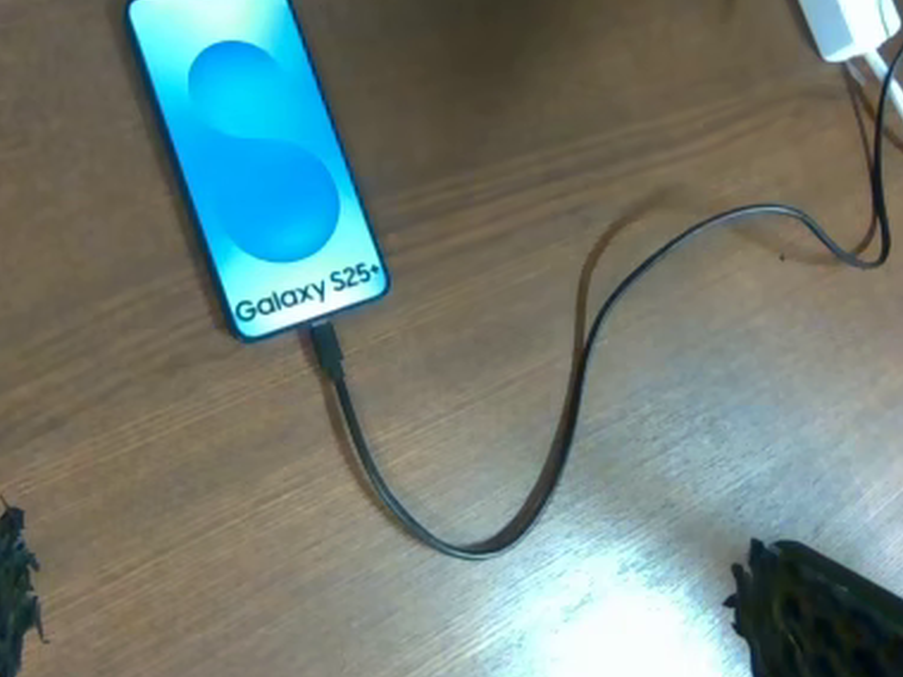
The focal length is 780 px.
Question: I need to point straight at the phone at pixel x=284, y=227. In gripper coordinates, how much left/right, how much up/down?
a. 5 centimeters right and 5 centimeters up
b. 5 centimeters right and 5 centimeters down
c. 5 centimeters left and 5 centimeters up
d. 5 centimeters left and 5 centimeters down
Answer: d.

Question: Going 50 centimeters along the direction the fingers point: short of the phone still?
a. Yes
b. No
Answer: b.

